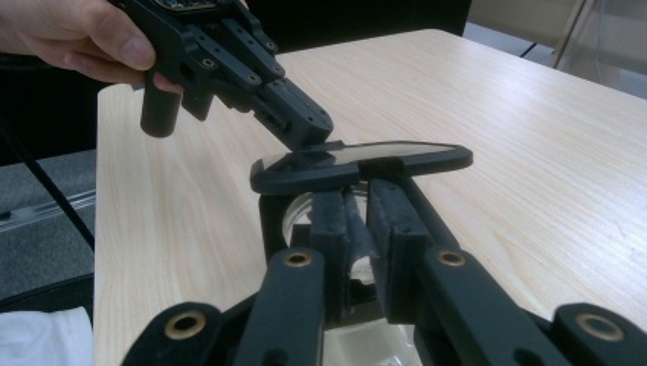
In the comparison between point (576, 221) and point (276, 22), the closer to the camera is point (576, 221).
Point (231, 202) has a depth from the camera of 27cm.
Between point (209, 141) and point (559, 54), the nearer to the camera turns out to be point (209, 141).
distance from point (209, 141) to point (559, 54) is roughly 168cm
Seen from the camera, point (121, 107) lies at a depth of 41cm.
Relative to the camera, point (215, 98) sits at a depth of 42cm.
In the real scene, point (231, 202) and point (276, 22) are separated by 84cm, point to point.
